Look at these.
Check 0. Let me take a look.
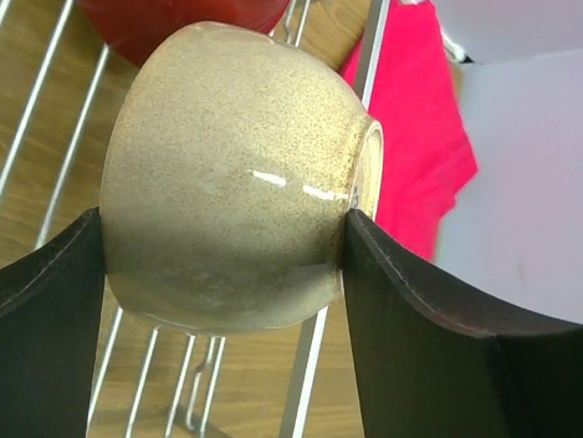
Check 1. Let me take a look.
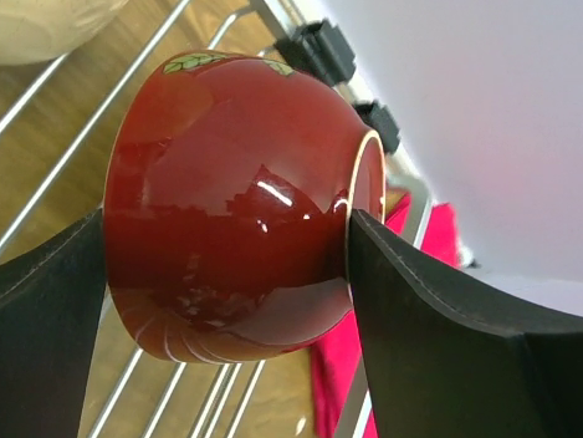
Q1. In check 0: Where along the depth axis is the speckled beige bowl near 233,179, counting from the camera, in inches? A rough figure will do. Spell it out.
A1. five inches

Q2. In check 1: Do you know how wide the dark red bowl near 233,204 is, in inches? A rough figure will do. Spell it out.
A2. three inches

